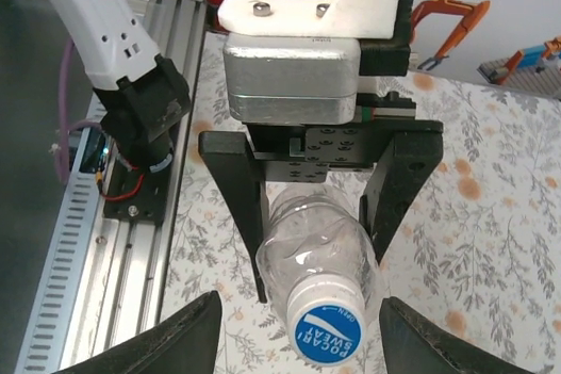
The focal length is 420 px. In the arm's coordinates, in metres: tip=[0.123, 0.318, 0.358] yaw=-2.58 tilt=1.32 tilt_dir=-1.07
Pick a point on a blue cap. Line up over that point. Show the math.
Blue cap: pixel (326, 324)
Going straight down, the gripper lands at: (298, 306)
Offset right in the picture ≈ 0.011 m
Offset up in the picture ≈ -0.006 m
Picture right, in the arm's axes = (cos(yaw), sin(yaw)) = (cos(-2.58), sin(-2.58)) = (-0.846, -0.533)
Picture up, in the arm's axes = (-sin(yaw), cos(yaw)) = (0.533, -0.846)
Move = offset right * picture right + offset up * picture up = 0.011 * (-0.846, -0.533) + (-0.006) * (0.533, -0.846) = (-0.013, -0.001) m
New position = tip + move = (0.123, 0.318) + (-0.013, -0.001) = (0.110, 0.317) m
Length of the move = sqrt((-0.013)^2 + (-0.001)^2) = 0.013 m
Lined up already (within 0.02 m)? 0.013 < 0.02, so yes
